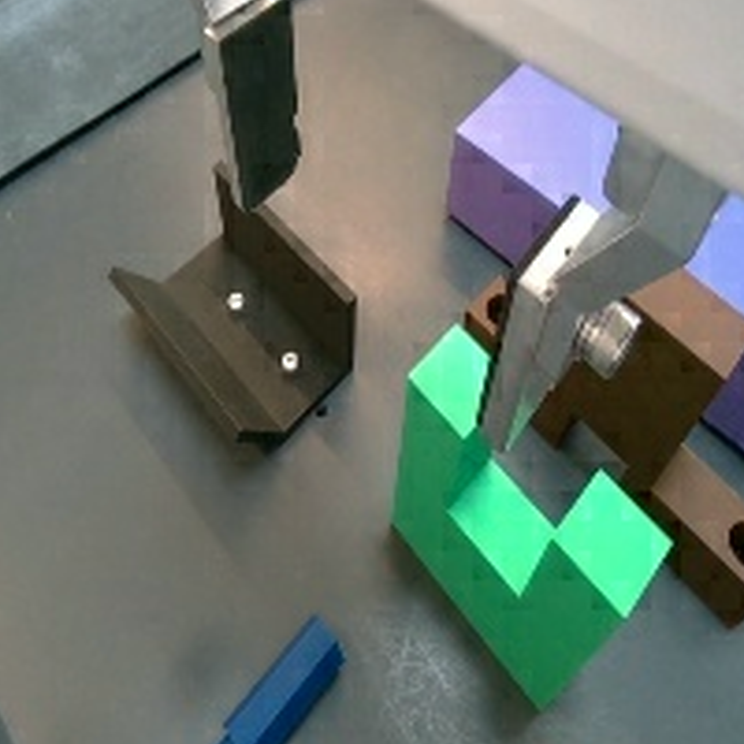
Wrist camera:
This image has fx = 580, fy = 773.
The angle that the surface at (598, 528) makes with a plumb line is 89 degrees.
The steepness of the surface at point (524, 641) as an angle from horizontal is 90 degrees.
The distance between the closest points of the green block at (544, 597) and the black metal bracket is 6.8 cm.
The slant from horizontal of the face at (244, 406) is 51 degrees.
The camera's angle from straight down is 37 degrees.
